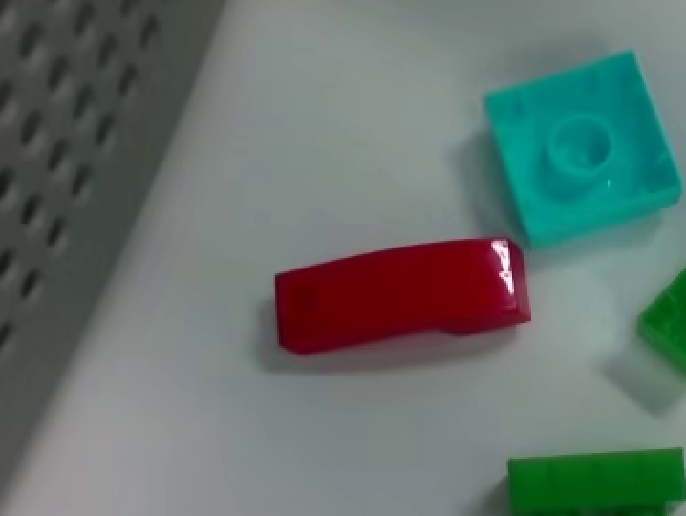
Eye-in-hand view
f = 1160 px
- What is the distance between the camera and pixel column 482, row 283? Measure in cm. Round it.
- 22 cm
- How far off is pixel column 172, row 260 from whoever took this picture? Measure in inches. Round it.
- 10 in
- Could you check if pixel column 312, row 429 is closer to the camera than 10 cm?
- no
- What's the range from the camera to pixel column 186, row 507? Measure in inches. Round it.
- 9 in
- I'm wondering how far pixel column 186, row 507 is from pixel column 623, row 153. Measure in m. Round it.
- 0.11 m
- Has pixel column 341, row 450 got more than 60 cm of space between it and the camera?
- no
